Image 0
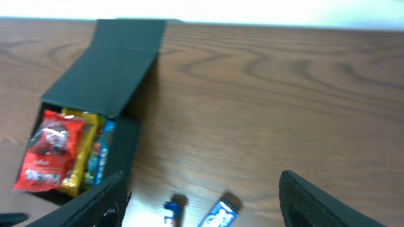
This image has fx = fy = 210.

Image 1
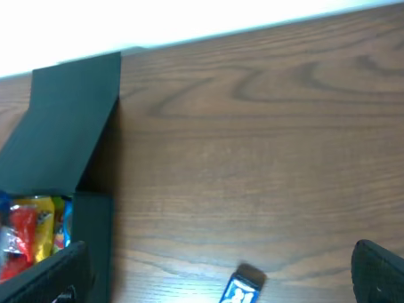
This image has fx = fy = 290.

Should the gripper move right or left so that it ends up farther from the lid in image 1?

Right.

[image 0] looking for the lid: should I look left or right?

Left.

